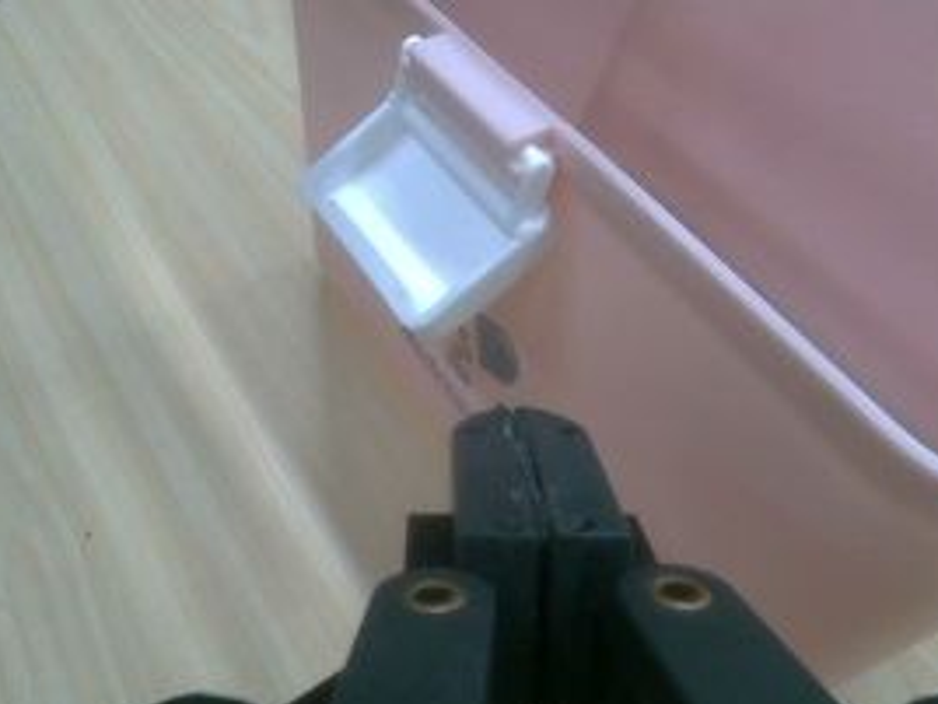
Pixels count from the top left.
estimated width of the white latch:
41 millimetres.
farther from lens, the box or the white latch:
The box.
